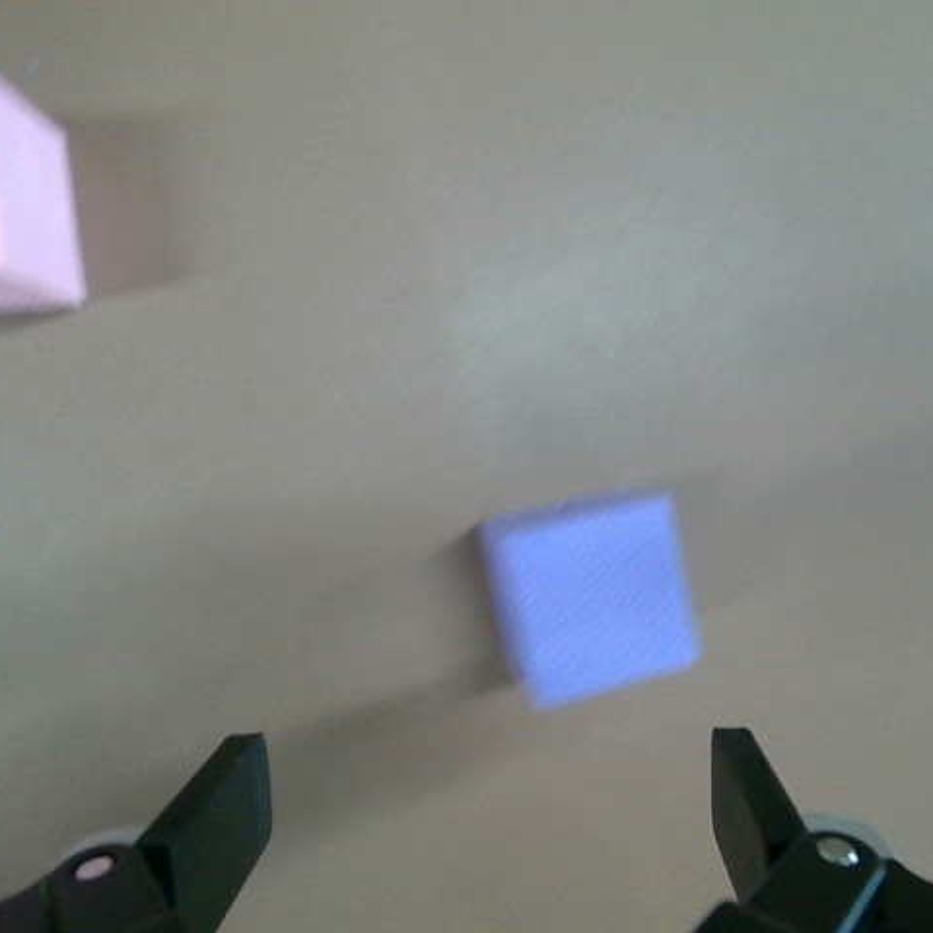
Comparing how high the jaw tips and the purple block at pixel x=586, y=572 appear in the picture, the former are lower.
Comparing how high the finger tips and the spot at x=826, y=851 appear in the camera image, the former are higher.
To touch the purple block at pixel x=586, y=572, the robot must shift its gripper 0.027 m right, 0.013 m up and 0.099 m forward.
